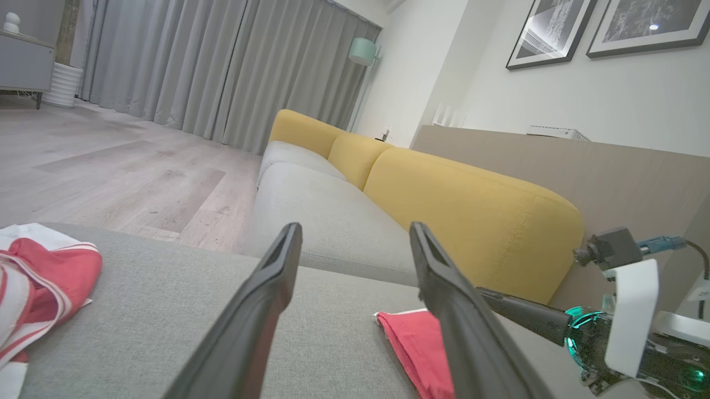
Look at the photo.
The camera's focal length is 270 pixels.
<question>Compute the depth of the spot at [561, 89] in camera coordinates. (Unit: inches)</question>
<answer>53.0 in</answer>
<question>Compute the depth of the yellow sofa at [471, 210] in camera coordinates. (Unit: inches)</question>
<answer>34.9 in</answer>
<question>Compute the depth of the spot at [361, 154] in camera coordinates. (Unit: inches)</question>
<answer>77.7 in</answer>
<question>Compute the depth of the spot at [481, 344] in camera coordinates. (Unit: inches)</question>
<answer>2.4 in</answer>
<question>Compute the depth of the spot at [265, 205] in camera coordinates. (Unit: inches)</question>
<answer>35.4 in</answer>
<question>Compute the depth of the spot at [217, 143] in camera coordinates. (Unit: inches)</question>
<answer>131.6 in</answer>
